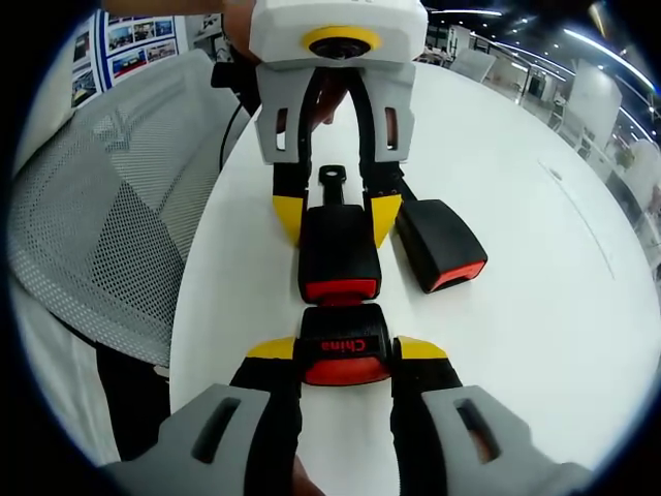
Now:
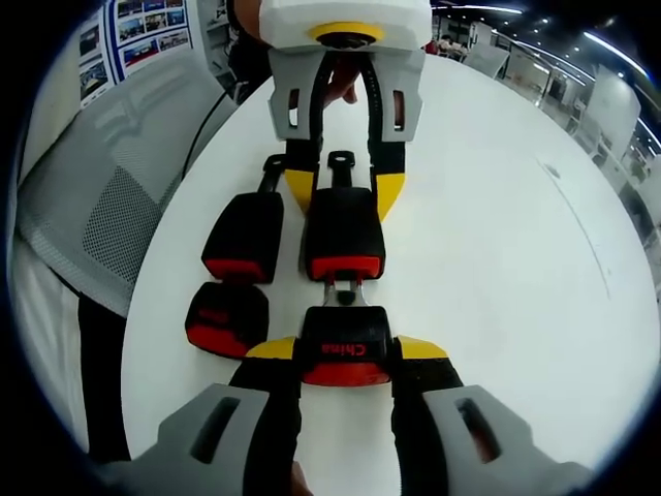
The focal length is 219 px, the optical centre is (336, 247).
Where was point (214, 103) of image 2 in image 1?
[233, 112]
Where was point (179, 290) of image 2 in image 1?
[256, 325]
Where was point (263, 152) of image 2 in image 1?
hidden
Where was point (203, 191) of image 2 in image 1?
[252, 207]
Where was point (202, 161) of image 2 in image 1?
[236, 174]
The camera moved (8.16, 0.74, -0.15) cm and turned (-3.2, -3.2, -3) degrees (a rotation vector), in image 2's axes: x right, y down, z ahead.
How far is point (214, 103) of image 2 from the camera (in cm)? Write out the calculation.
In image 1: (233, 112)
Lens distortion: too large to triangulate
Estimated depth ≈ 31.7 cm
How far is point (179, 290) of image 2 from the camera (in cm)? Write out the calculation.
In image 1: (256, 325)
Lens distortion: too large to triangulate
Estimated depth ≈ 14.8 cm
